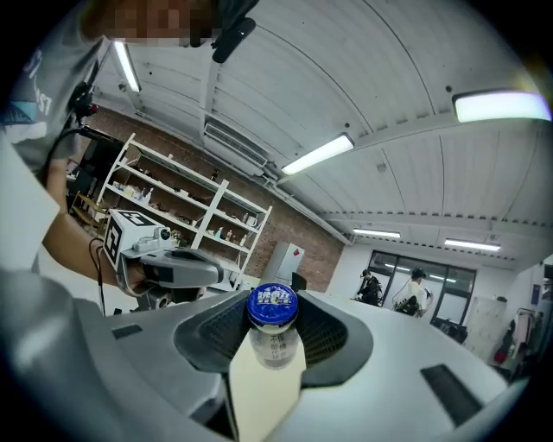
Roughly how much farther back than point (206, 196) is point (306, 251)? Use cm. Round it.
145 cm

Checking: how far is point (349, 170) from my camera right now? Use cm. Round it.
189 cm

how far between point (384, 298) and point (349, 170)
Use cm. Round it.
419 cm

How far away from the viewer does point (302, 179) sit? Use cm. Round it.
278 cm

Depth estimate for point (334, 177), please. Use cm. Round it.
223 cm

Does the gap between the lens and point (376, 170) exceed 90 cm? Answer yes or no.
Yes

